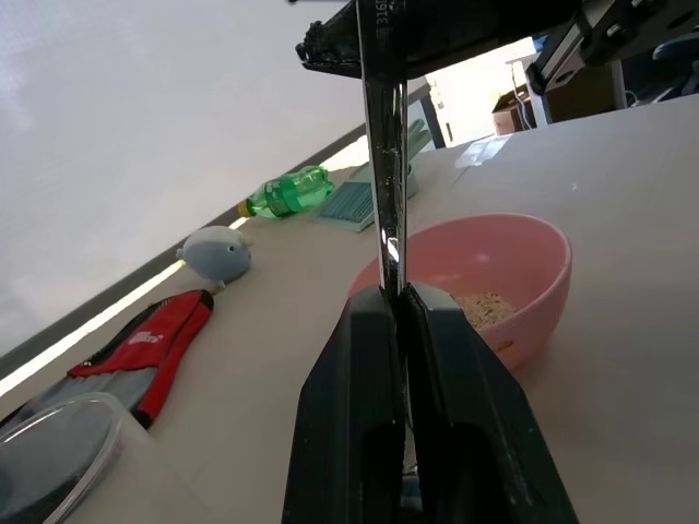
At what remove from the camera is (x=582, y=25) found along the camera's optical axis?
0.106 metres

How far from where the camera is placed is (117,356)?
0.418 m

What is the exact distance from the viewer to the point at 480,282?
290 millimetres

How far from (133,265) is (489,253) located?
67.0 centimetres

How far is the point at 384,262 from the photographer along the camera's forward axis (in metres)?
0.096

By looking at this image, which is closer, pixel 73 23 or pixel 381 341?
pixel 381 341

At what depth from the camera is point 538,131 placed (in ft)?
1.883

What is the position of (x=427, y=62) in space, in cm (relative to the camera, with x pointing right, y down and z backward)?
(2.0, -5.3, -11.4)

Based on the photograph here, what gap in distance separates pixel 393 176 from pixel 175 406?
316mm

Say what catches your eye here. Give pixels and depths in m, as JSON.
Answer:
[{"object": "pink bowl", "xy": [481, 278], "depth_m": 0.290}]

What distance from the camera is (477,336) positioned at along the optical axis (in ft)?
0.237

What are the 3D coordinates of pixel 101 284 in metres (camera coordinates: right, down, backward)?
(-0.420, 0.033, -0.722)

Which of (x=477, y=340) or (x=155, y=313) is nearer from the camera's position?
(x=477, y=340)

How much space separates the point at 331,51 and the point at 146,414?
0.311m

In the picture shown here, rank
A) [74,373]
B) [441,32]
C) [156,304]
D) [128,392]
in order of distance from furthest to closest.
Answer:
[156,304]
[74,373]
[128,392]
[441,32]

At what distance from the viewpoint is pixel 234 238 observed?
1.710 ft

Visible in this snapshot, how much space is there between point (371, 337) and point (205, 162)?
0.874 meters

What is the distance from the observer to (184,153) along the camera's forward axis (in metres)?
0.830
